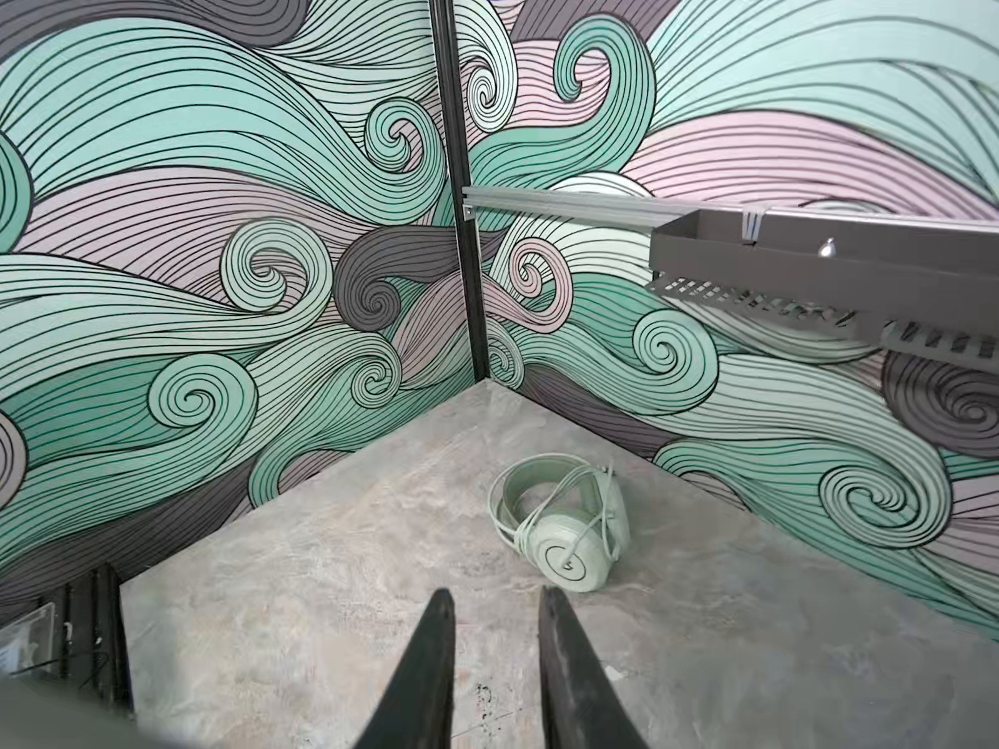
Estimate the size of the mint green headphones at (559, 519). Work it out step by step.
True size ≈ 15.5 cm
Edges: (526, 560), (604, 467)
Size in the image = √((604 − 526)² + (560 − 467)²) = 121 px
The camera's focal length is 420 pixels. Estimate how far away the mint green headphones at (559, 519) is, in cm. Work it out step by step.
Depth = focal length × true size ÷ size in the image = 420 × 15.5 ÷ 121 = 53.8 cm
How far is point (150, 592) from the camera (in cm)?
59.1
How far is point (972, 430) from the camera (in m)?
0.43
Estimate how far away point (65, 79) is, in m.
0.48
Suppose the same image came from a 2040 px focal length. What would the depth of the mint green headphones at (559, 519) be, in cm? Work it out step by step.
Depth = focal length × true size ÷ size in the image = 2040 × 15.5 ÷ 121 = 261.3 cm
